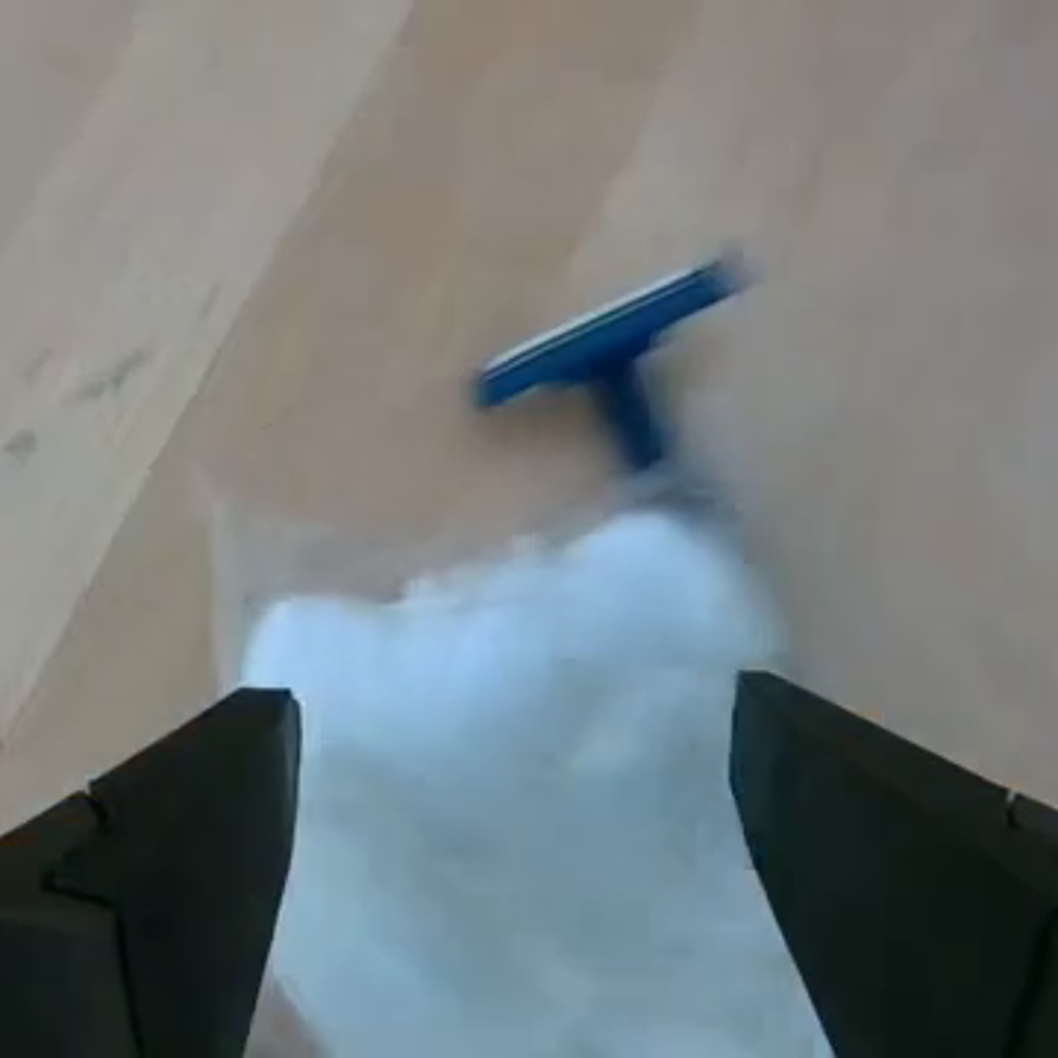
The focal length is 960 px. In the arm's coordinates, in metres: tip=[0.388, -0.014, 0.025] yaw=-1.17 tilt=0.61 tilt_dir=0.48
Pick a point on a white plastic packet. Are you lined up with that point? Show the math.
White plastic packet: pixel (536, 733)
Going straight down, the gripper lands at: (507, 714)
Offset right in the picture: about 0.003 m
Offset up in the picture: about -0.002 m
Picture right, in the arm's axes = (cos(yaw), sin(yaw)) = (cos(-1.17), sin(-1.17)) = (0.390, -0.921)
Picture up, in the arm's axes = (-sin(yaw), cos(yaw)) = (0.921, 0.390)
Move = offset right * picture right + offset up * picture up = 0.003 * (0.390, -0.921) + (-0.002) * (0.921, 0.390) = (-0.001, -0.004) m
New position = tip + move = (0.388, -0.014) + (-0.001, -0.004) = (0.387, -0.018) m
Distance to move = sqrt((-0.001)^2 + (-0.004)^2) = 0.004 m
Lined up (within 0.02 m)? 0.004 < 0.02, so yes
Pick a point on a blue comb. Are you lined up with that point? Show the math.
Blue comb: pixel (606, 336)
Going straight down, the gripper lands at: (507, 714)
Offset right in the picture: about 0.016 m
Offset up in the picture: about 0.055 m
Picture right, in the arm's axes = (cos(yaw), sin(yaw)) = (cos(-1.17), sin(-1.17)) = (0.390, -0.921)
Picture up, in the arm's axes = (-sin(yaw), cos(yaw)) = (0.921, 0.390)
Move = offset right * picture right + offset up * picture up = 0.016 * (0.390, -0.921) + 0.055 * (0.921, 0.390) = (0.057, 0.007) m
New position = tip + move = (0.388, -0.014) + (0.057, 0.007) = (0.445, -0.007) m
Distance to move = sqrt(0.057^2 + 0.007^2) = 0.057 m
Lined up (within 0.02 m)? 0.057 >= 0.02, so no
